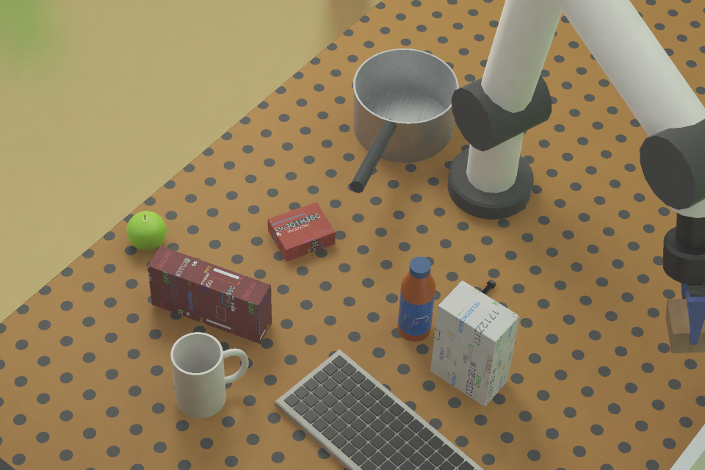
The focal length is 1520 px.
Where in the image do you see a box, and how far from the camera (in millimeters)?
[474, 343], 2093 millimeters

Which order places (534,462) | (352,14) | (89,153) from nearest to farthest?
(534,462), (89,153), (352,14)

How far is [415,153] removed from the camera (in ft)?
8.066

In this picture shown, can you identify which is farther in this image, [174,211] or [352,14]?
[352,14]

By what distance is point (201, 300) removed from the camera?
2.216m

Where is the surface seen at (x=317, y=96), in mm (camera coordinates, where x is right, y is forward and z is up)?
(-59, 2564, 233)

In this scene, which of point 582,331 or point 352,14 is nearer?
point 582,331

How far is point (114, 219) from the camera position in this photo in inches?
132.44

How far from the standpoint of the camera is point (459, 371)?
2.163 meters

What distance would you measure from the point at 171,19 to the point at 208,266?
66.50 inches

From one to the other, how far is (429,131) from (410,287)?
1.177ft

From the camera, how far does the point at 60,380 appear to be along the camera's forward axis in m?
2.190

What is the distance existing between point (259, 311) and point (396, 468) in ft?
0.981

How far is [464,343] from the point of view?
2108 mm

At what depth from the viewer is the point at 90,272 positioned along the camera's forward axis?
2316mm

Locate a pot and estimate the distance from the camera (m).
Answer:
[402, 99], 2.559 m

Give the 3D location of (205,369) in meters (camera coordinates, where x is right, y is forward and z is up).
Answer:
(-0.209, 2.180, -0.192)

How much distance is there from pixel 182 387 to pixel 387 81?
0.710 m

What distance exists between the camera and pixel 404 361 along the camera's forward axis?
222.6 cm
